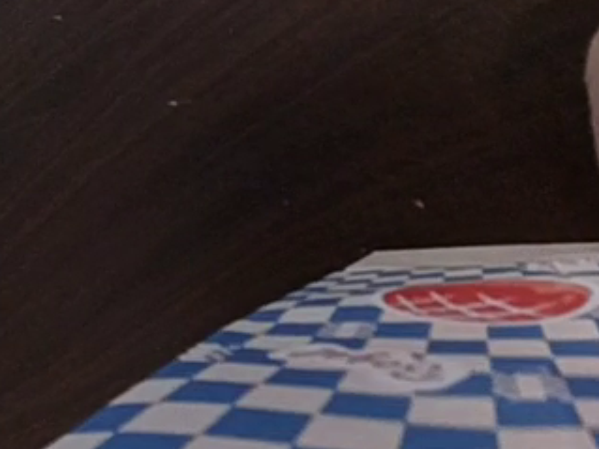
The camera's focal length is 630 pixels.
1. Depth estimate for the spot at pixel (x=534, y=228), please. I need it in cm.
30.9 cm.
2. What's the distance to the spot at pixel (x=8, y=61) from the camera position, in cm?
It's 39.6 cm away.
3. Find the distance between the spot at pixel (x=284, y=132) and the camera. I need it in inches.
13.5 in.
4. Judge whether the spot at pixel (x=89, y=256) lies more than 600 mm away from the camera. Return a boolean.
false
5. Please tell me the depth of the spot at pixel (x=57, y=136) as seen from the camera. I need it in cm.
Depth: 38.4 cm.
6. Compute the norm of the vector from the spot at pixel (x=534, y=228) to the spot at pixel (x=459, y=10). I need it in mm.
They're about 123 mm apart.
